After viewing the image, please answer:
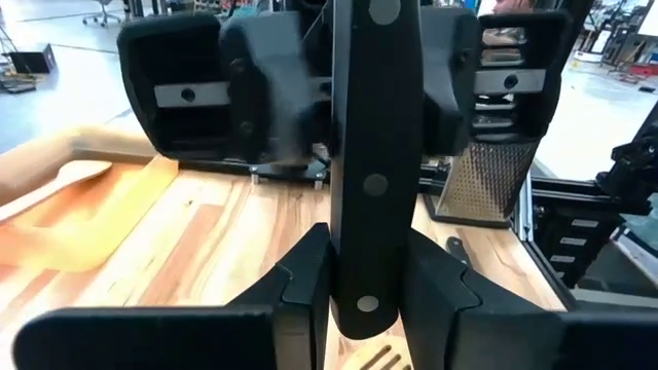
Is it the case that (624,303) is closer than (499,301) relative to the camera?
No

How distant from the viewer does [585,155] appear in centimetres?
258.6

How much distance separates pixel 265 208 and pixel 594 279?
74.51 inches

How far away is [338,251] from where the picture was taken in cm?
8.8

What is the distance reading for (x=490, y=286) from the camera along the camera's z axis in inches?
2.61

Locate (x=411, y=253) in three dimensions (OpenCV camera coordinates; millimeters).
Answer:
(20, 17, 84)

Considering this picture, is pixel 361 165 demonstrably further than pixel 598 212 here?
No

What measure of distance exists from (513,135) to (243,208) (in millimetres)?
410

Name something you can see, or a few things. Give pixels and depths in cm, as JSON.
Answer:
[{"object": "black-handled steel knife", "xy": [372, 185], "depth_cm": 8.3}]

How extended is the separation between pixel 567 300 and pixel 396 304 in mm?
425

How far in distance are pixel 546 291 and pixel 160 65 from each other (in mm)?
476

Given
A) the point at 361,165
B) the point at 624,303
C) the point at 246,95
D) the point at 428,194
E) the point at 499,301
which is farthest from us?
the point at 624,303

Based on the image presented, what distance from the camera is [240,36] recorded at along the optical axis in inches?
4.83

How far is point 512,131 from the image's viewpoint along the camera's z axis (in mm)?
160

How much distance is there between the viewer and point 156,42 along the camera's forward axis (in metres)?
0.137

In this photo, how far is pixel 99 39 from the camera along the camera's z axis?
4568mm

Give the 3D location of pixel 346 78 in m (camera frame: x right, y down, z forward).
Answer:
(0.004, -0.025, 0.076)

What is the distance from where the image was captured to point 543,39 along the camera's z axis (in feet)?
0.474
